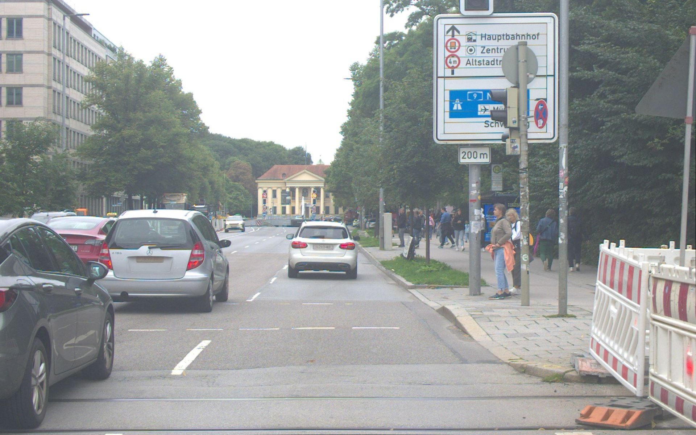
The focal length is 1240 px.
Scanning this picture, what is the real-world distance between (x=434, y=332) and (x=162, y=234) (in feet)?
15.8

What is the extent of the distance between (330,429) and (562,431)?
1.59 meters

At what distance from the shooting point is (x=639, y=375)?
9183 mm

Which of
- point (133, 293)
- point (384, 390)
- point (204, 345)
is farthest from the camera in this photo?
point (133, 293)

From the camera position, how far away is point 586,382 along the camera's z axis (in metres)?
10.5

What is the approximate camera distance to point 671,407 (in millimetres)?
8444

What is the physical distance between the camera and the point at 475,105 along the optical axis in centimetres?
2337

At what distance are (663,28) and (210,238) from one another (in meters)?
13.1

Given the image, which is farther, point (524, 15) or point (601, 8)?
point (601, 8)

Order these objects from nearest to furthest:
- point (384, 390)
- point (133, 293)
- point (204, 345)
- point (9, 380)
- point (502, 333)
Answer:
1. point (9, 380)
2. point (384, 390)
3. point (204, 345)
4. point (502, 333)
5. point (133, 293)

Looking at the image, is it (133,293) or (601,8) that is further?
(601,8)

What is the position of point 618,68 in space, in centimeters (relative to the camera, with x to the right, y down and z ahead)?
(653, -343, 2968)

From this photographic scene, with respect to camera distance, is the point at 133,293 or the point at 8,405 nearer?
the point at 8,405

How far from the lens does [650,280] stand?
8858 mm

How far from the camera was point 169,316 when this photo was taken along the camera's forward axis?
1788cm

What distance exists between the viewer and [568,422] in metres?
8.84

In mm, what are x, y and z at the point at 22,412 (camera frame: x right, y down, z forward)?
(-2056, 1260, 7902)

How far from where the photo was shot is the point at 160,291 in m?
17.9

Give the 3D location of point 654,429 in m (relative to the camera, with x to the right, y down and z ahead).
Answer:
(2.08, 1.45, 8.38)

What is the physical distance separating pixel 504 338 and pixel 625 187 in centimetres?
1747

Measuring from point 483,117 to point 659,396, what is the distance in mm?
14884

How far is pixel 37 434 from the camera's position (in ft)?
27.0

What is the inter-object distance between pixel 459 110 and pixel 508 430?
50.1 feet
